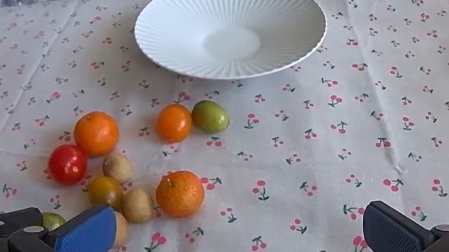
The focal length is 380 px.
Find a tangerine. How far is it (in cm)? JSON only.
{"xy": [178, 195], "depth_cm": 27.4}
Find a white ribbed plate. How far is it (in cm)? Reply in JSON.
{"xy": [224, 28], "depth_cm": 46.0}
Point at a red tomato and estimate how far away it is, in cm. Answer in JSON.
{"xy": [68, 161], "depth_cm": 30.0}
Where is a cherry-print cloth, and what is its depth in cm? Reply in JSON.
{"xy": [413, 110], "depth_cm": 36.3}
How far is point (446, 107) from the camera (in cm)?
35.8
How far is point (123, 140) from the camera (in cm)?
34.6
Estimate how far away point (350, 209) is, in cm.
28.5
